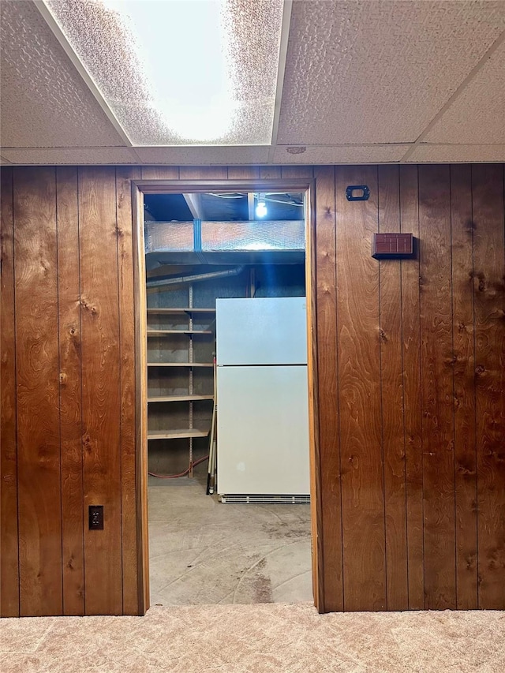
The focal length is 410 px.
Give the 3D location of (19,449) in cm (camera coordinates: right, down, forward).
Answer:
(-114, 55, 201)

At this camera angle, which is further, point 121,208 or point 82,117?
point 121,208

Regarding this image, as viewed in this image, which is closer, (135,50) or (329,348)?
(135,50)

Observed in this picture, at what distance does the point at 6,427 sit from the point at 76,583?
833 millimetres

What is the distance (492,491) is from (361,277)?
1.23 metres

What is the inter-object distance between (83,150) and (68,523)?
1.75m

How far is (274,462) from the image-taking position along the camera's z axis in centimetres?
372

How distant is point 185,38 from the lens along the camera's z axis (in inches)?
44.7

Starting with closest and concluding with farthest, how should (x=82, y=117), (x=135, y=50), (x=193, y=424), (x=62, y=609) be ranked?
(x=135, y=50) < (x=82, y=117) < (x=62, y=609) < (x=193, y=424)

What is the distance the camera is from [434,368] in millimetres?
2035

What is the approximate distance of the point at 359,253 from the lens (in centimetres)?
204

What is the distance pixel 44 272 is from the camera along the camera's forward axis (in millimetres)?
2027

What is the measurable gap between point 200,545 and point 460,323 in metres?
2.33

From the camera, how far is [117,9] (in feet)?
3.36

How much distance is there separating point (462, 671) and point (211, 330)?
141 inches

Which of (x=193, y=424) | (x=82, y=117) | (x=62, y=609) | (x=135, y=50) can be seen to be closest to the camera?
(x=135, y=50)

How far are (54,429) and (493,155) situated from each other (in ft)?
8.08

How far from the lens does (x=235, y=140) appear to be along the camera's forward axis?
1.76 m

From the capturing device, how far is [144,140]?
175cm

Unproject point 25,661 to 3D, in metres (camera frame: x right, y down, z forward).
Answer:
(-0.95, 1.37, 1.73)

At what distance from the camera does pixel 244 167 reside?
6.71 feet

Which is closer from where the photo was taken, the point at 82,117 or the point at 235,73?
the point at 235,73

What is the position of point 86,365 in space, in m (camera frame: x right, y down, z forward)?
(-0.82, 0.14, 2.03)
